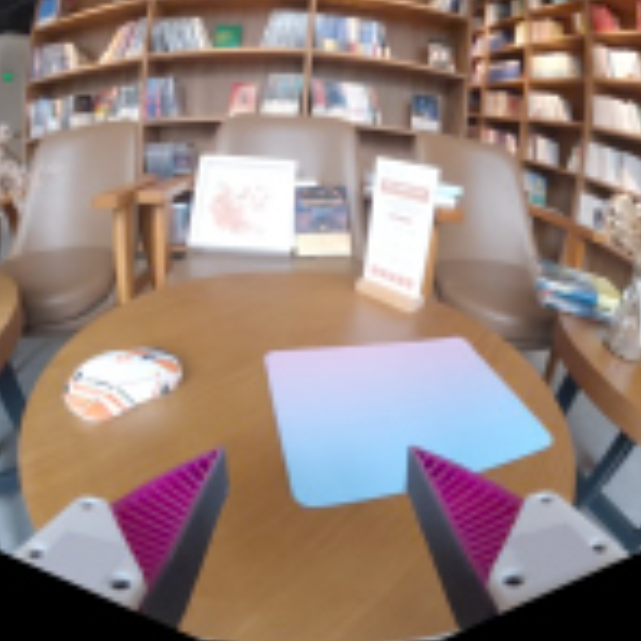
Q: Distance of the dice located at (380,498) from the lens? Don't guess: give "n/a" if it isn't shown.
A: n/a
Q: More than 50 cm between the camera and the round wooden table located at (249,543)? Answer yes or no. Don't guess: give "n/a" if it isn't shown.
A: no
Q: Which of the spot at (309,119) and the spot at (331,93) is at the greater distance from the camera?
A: the spot at (331,93)
